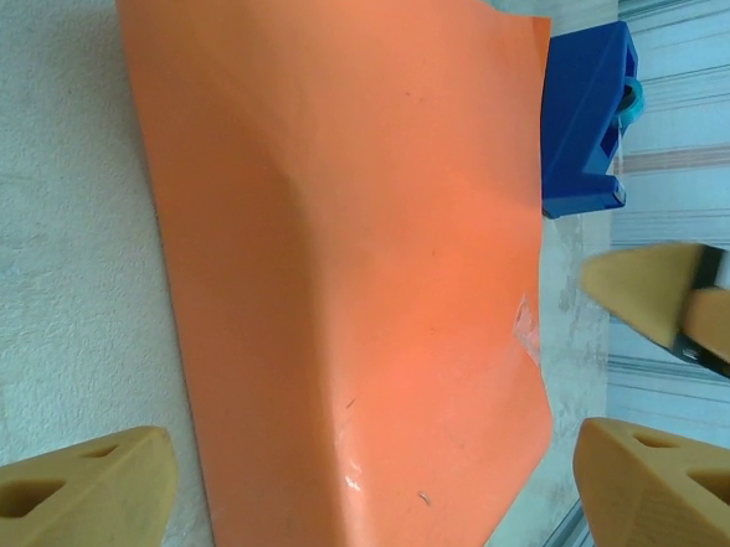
### So is the spot at pixel (486, 396) further from the camera than 100 millimeters, would you say? Yes or no?
yes

### Is distance camera to the spot at pixel (446, 72) smaller than 60 millimeters? Yes or no?
no

### Which is nearer to us in this shot, the spot at pixel (221, 432) or the spot at pixel (232, 139)?
the spot at pixel (232, 139)

### closest to cam between the spot at pixel (243, 144) and the spot at pixel (633, 457)?
the spot at pixel (633, 457)

### Give me the depth of the spot at pixel (591, 30). A rough figure will do.
396 millimeters

### Measure how far the spot at pixel (446, 72) and the spot at pixel (243, 144) are from each other. A rough figure will do.
75 millimeters

